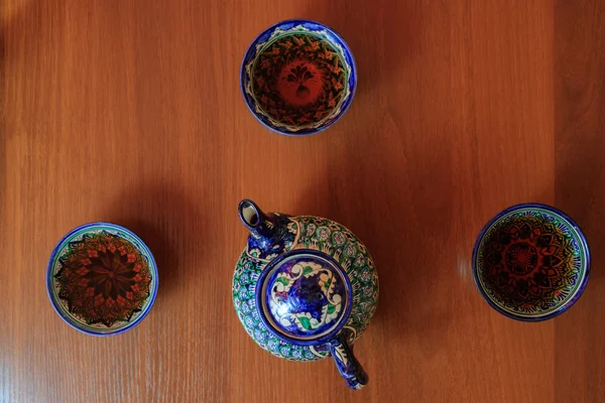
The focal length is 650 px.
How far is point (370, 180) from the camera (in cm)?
65.9
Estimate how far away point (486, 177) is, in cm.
65.5
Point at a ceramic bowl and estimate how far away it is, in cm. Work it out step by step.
Position in the image: (298, 78)
Edge pixels: (269, 128), (328, 27)
Span in pixels = sqrt((328 - 269)^2 + (128 - 27)^2) = 117 px
Real span ≈ 11.7 cm
Distance = focal length * real span / span in pixels = 650 * 11.7 / 117 = 65.0 cm
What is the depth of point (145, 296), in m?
0.656
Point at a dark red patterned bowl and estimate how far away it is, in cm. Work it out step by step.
Position in the image: (530, 262)
Edge pixels: (500, 312), (562, 212)
Span in pixels = sqrt((562 - 500)^2 + (312 - 212)^2) = 118 px
Real span ≈ 11.5 cm
Distance = focal length * real span / span in pixels = 650 * 11.5 / 118 = 63.3 cm
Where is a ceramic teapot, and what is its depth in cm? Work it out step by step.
Position in the image: (304, 288)
Edge pixels: (247, 199), (364, 383)
Span in pixels = sqrt((364 - 247)^2 + (383 - 199)^2) = 218 px
Real span ≈ 18.2 cm
Distance = focal length * real span / span in pixels = 650 * 18.2 / 218 = 54.3 cm
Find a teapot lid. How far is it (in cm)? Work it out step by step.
Position in the image: (304, 297)
Edge pixels: (270, 262), (338, 331)
Span in pixels = sqrt((338 - 270)^2 + (331 - 262)^2) = 97 px
Real span ≈ 8.0 cm
Distance = focal length * real span / span in pixels = 650 * 8.0 / 97 = 53.6 cm
